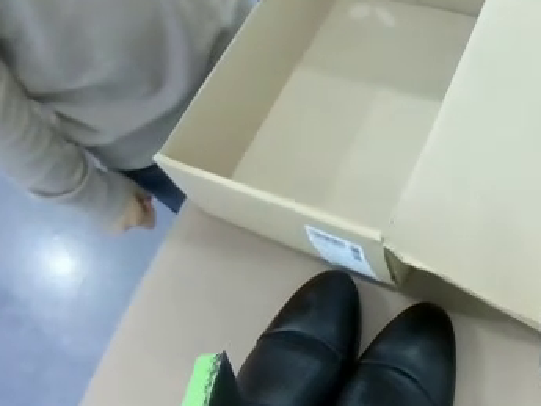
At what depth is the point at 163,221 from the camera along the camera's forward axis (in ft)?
5.737

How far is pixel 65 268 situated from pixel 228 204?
57.83 inches

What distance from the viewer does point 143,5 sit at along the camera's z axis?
1.982 feet

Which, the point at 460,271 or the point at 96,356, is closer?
the point at 460,271

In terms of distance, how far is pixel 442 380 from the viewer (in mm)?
409

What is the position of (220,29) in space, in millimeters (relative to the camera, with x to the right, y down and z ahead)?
(-69, -226, 721)

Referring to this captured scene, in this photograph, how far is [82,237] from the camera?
1828 millimetres

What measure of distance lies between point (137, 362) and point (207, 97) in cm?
26.3

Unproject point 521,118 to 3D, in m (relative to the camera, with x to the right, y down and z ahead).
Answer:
(0.205, -0.068, 0.432)

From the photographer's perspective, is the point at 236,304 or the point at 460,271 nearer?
the point at 460,271

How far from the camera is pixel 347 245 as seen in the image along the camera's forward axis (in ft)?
1.374

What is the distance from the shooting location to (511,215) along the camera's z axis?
0.408m

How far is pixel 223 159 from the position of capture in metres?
0.569

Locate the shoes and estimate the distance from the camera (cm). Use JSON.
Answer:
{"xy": [350, 392], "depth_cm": 41.2}

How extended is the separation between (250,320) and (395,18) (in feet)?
1.228

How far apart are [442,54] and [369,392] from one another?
0.368 meters

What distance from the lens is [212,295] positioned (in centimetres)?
54.2

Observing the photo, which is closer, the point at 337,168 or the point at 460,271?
the point at 460,271
